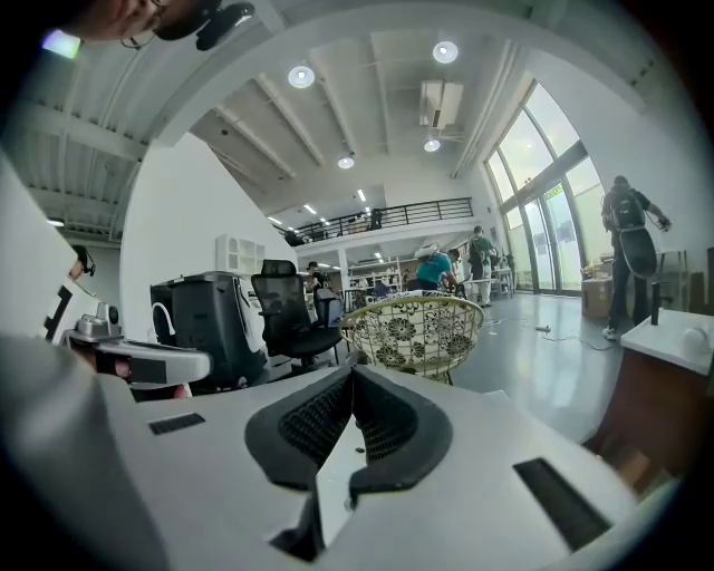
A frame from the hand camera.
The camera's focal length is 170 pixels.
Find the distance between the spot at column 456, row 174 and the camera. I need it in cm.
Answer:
About 493 centimetres
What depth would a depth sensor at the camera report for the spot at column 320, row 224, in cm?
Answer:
About 624 centimetres
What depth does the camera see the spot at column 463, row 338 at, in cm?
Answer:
About 45 centimetres
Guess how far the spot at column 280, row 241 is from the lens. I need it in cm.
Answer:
About 407 centimetres
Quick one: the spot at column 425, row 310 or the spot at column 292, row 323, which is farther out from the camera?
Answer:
The spot at column 292, row 323
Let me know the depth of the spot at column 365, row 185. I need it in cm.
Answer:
About 544 centimetres
